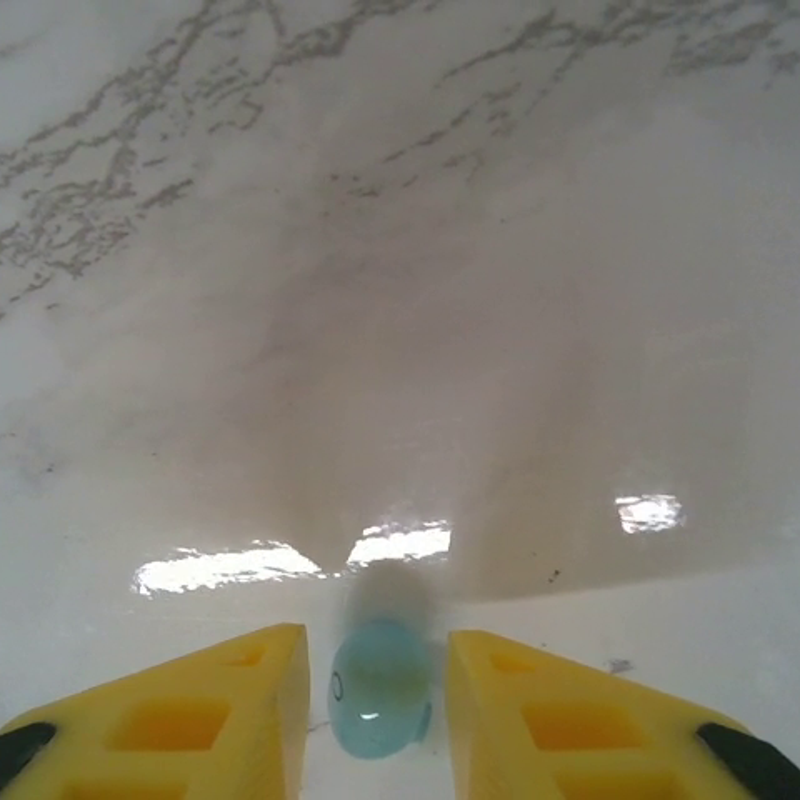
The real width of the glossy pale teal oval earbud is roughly 15 millimetres.
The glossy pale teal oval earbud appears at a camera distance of 96 millimetres.
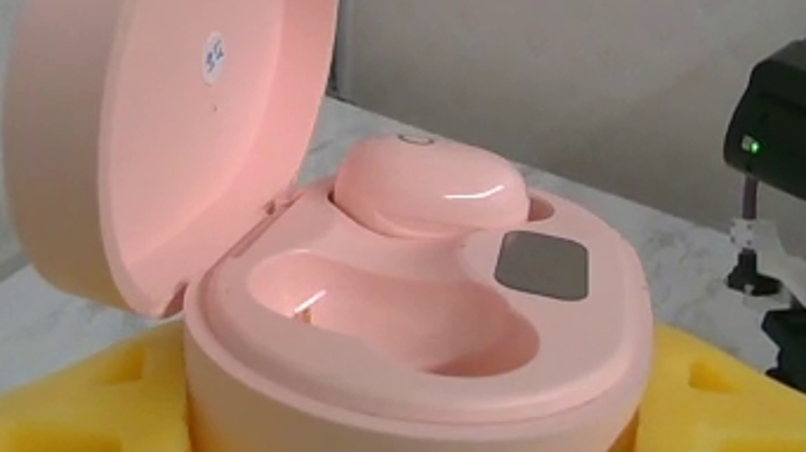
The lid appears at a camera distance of 106 millimetres.
